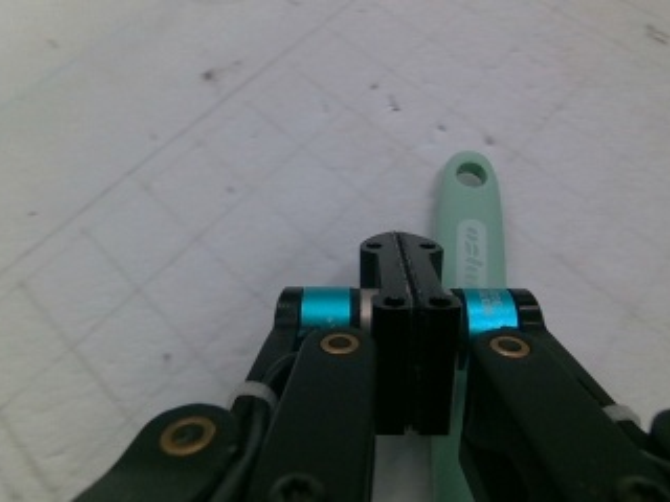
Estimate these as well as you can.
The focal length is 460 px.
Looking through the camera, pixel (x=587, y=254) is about 5 in away.
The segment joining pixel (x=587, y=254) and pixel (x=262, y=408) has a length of 4 in.
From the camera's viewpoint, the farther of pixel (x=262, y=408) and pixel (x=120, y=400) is pixel (x=120, y=400).
